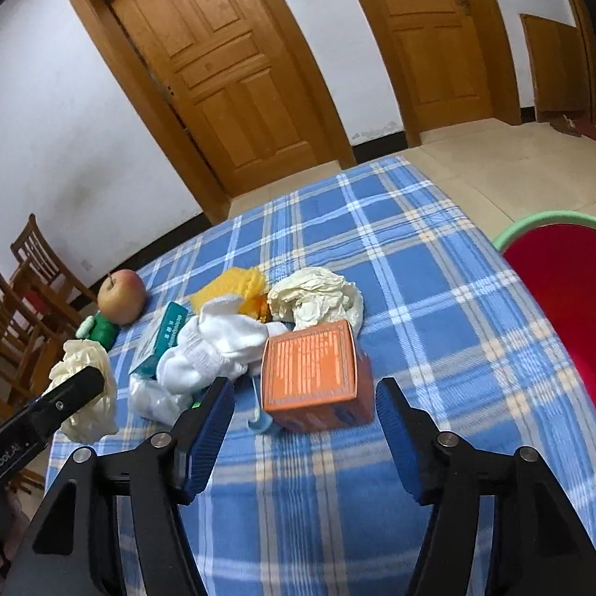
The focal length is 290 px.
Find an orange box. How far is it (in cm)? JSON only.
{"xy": [318, 385], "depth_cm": 13.2}
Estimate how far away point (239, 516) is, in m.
0.139
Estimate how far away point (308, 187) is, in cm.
36.2
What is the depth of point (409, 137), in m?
1.472
